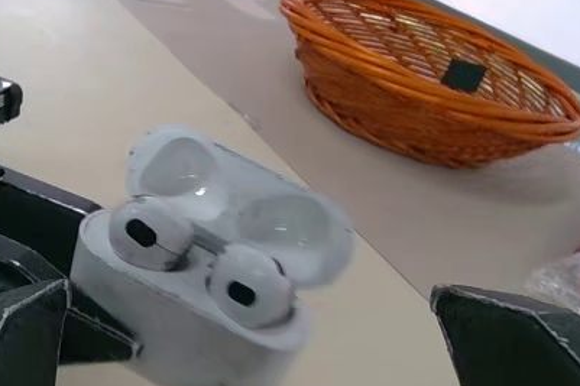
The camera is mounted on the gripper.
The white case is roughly 5.0 cm across.
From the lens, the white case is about 11.3 cm away.
